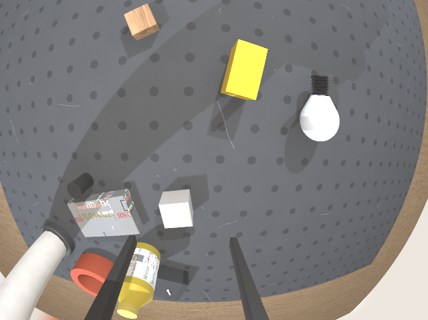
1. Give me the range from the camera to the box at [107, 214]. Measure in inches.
9.5
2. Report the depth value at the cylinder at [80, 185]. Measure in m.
0.212
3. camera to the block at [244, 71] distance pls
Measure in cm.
18.1
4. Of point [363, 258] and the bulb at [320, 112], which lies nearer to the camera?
bulb at [320, 112]
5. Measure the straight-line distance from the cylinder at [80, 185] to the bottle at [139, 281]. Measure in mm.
163
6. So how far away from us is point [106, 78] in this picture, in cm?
20.4
